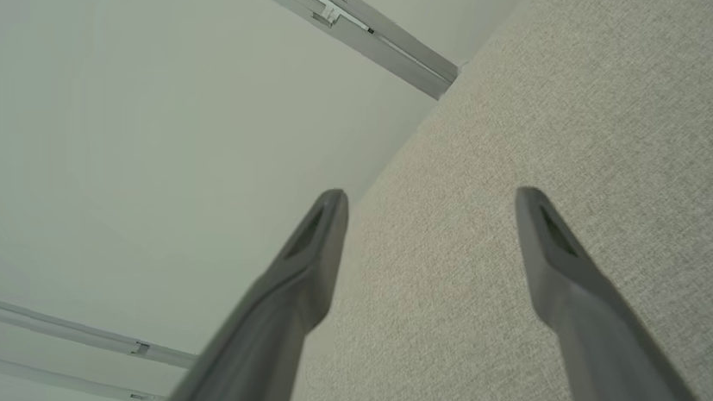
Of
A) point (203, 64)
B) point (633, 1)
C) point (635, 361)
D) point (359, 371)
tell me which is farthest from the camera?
point (203, 64)

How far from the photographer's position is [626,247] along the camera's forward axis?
169 millimetres

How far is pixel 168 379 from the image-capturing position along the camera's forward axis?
3.443 feet

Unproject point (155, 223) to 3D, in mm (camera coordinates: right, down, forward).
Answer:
(-358, 40, 830)

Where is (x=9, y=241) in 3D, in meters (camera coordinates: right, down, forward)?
(-0.602, 0.070, 0.821)

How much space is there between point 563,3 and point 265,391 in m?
0.310

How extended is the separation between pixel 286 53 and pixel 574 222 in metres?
0.576

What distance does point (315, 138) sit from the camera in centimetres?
75.7

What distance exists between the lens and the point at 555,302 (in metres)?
0.080

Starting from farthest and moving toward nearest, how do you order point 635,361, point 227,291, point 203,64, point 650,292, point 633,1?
point 227,291 > point 203,64 > point 633,1 > point 650,292 > point 635,361

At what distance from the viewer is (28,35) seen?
63.4 cm

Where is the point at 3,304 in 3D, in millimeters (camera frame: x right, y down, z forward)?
(-664, 196, 899)

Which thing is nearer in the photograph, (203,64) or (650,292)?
(650,292)

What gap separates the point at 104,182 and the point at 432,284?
0.687 m

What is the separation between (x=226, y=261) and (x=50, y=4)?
0.508 meters

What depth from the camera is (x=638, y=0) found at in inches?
8.36

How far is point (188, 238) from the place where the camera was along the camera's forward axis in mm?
855

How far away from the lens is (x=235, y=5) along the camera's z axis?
2.067 feet

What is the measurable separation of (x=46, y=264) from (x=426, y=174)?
810mm

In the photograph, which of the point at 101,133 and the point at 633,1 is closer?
the point at 633,1

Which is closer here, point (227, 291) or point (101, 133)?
point (101, 133)

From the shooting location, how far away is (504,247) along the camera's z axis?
0.759ft

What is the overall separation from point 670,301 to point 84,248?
3.033 ft
